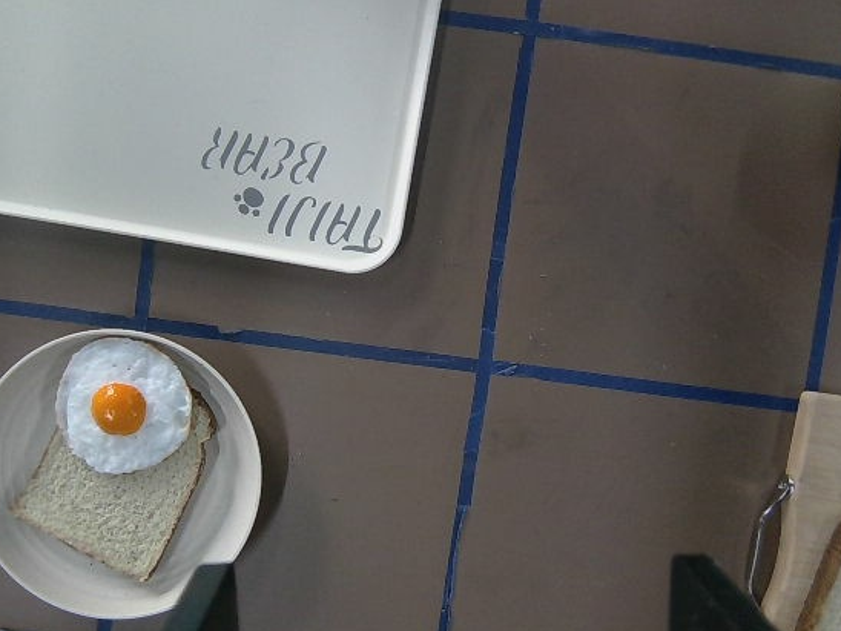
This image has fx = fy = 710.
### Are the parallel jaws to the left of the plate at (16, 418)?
Nope

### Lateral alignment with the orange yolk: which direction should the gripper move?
Left

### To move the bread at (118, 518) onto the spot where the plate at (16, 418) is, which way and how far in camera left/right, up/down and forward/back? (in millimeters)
Left by 72 millimeters / up by 68 millimeters / forward by 3 millimeters

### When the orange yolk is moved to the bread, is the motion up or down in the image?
Down

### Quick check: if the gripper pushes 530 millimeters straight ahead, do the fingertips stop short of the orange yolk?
Nope

